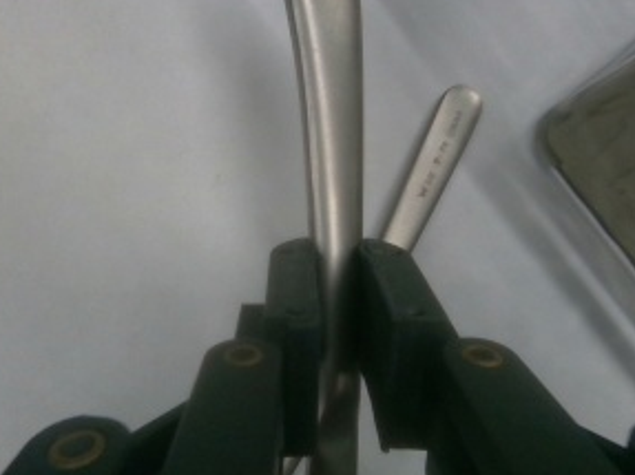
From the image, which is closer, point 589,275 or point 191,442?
point 191,442

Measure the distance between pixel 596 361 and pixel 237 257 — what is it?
11.3cm

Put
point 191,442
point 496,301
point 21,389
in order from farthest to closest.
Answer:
point 496,301, point 21,389, point 191,442

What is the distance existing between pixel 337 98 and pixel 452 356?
0.161ft

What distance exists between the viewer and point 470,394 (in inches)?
2.34

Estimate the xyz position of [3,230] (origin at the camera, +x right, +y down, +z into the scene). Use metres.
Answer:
(-0.088, -0.002, 0.129)

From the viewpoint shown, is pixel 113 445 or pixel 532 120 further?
pixel 532 120

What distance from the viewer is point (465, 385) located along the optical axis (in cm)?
6.1

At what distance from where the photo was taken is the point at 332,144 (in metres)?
0.089

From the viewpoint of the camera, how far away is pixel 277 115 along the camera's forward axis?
0.143 m

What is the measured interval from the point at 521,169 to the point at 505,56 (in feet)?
0.119

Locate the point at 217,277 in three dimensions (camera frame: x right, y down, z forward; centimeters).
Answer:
(-2.9, 1.1, 13.6)

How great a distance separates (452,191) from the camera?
148 millimetres

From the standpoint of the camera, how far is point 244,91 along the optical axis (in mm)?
142

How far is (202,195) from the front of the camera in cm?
13.8

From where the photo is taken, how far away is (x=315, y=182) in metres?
0.091

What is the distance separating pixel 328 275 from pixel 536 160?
97 mm

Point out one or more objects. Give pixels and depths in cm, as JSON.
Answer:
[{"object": "utensil handle", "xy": [328, 102], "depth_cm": 8.8}]
